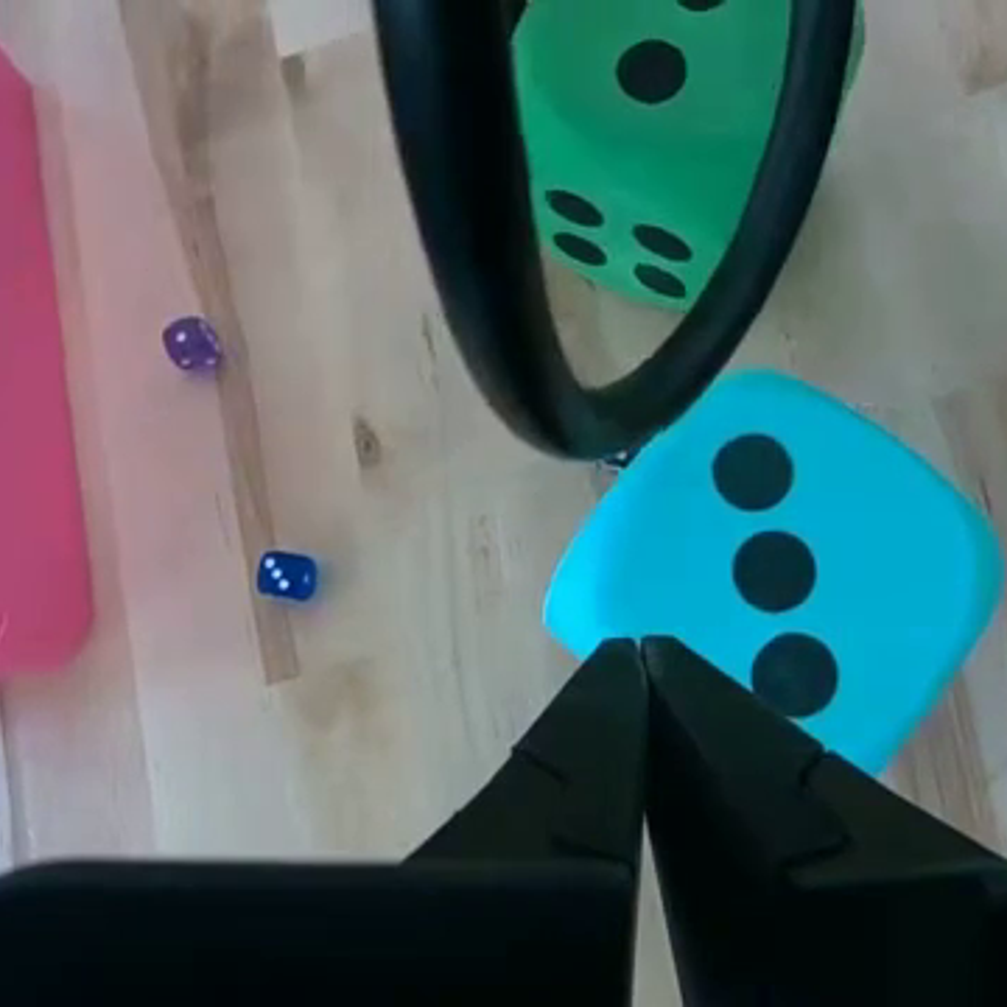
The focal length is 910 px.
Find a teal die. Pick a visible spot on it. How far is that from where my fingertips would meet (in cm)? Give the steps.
Where the fingertips would meet: pixel (643, 670), depth ≈ 11.0 cm
Teal die: pixel (779, 572), depth ≈ 18.6 cm
Forward = object depth − fingertip depth = 18.6 − 11.0 = 7.6 cm
Right of the fingertips ≈ 3.5 cm
Down from the fingertips ≈ -0.7 cm
Distance = √(forward² + right² + down²) = √(7.6² + 3.5² + (-0.7)²) = 8.4 cm
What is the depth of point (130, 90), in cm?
33.8
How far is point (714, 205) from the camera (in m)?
0.208
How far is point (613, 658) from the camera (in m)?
0.098
